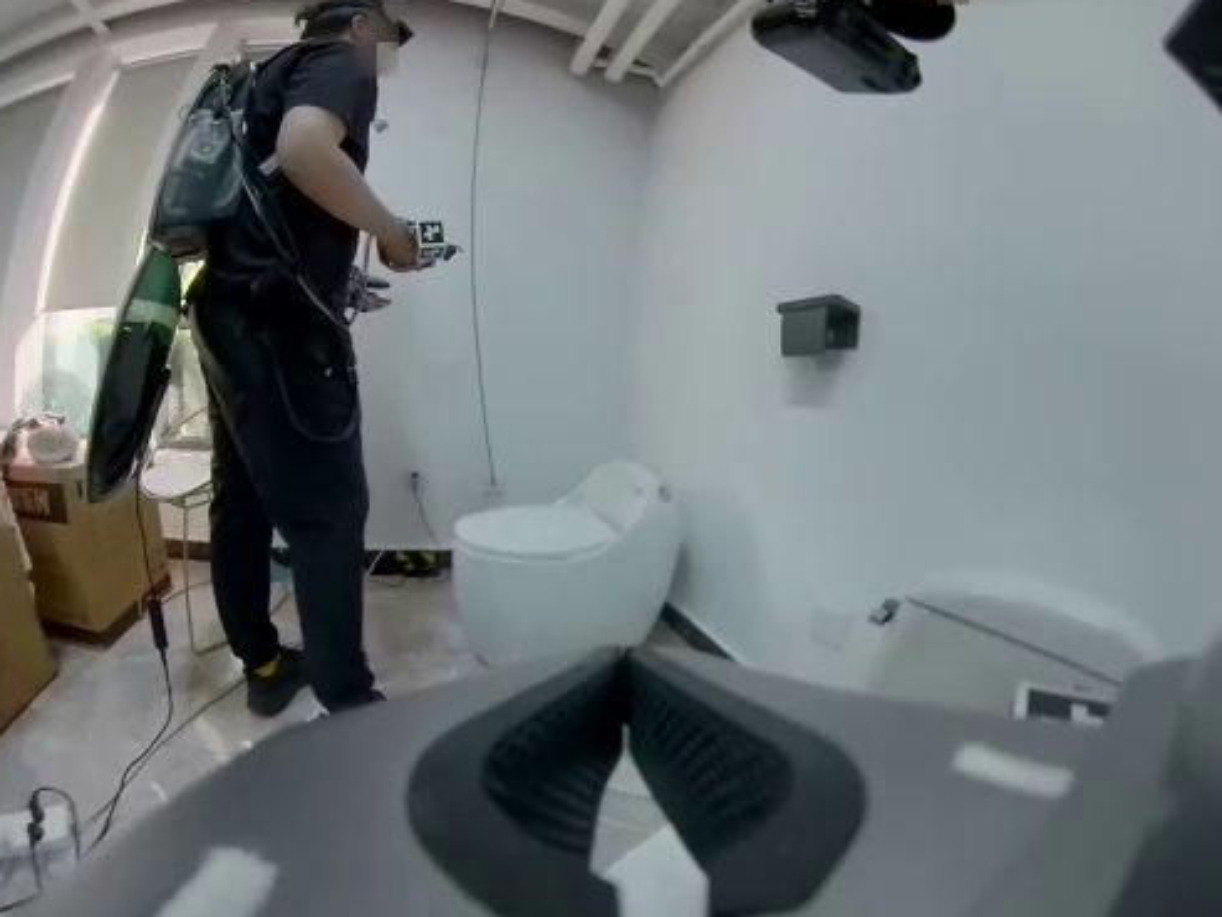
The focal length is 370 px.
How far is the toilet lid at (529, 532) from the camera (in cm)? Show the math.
Real size ≈ 42.8 cm
Endpoints: (457, 532), (613, 532)
Size in pixels = 613 − 457 = 156 px
Distance = focal length × real size / size in pixels = 370 × 42.8 / 156 = 101.5 cm
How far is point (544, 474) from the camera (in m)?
1.71
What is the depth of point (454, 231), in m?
1.41
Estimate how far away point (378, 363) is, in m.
1.39
